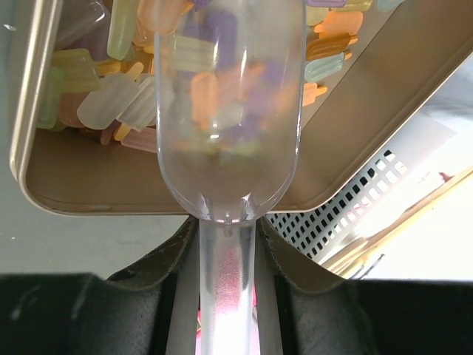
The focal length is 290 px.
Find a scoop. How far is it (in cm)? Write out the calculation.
Position in the image: (229, 132)
Opposite edges: (163, 177), (291, 177)
Size in the image = 291 - 163 = 128 px
Physical size: about 5.9 cm
Depth = focal length * physical size / size in the image = 290 * 5.9 / 128 = 13.4 cm
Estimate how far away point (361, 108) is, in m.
0.204
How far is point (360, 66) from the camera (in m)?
0.205
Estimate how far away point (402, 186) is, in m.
0.225
